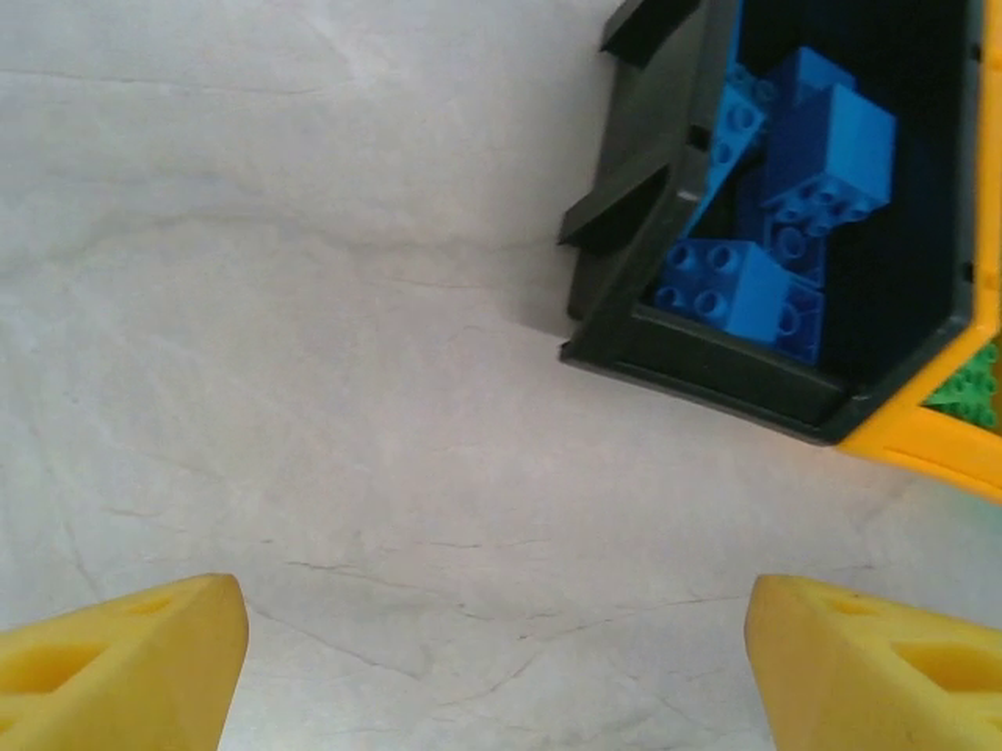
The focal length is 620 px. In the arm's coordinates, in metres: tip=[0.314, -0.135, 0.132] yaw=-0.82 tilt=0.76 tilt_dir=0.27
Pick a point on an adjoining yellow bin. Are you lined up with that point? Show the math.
Adjoining yellow bin: pixel (919, 438)
Going straight down, the gripper lands at: (351, 553)
Gap right in the picture: about 0.209 m
Gap up in the picture: about 0.040 m
Picture right, in the arm's axes = (cos(yaw), sin(yaw)) = (cos(-0.82), sin(-0.82)) = (0.682, -0.731)
Picture up, in the arm's axes = (-sin(yaw), cos(yaw)) = (0.731, 0.682)
Move = gap right * picture right + gap up * picture up = 0.209 * (0.682, -0.731) + 0.040 * (0.731, 0.682) = (0.172, -0.125) m
Target = tip + move = (0.314, -0.135) + (0.172, -0.125) = (0.486, -0.260) m
Distance to move = sqrt(0.172^2 + (-0.125)^2) = 0.213 m
Lined up (within 0.02 m)? 0.213 >= 0.02, so no
